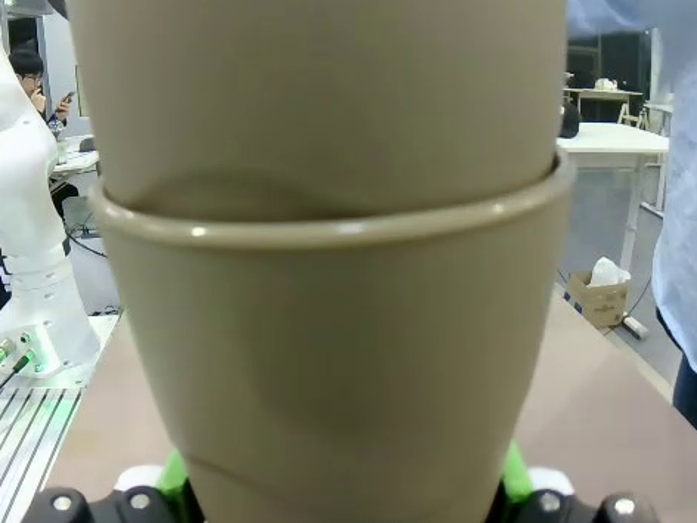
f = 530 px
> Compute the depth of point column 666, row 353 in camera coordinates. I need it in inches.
It's 79.0 in away.
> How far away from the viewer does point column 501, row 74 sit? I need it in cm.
Point column 501, row 74 sits about 5.3 cm away.
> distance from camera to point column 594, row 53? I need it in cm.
Approximately 557.7 cm.
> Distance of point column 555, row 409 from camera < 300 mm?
No.
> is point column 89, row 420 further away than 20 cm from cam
Yes.
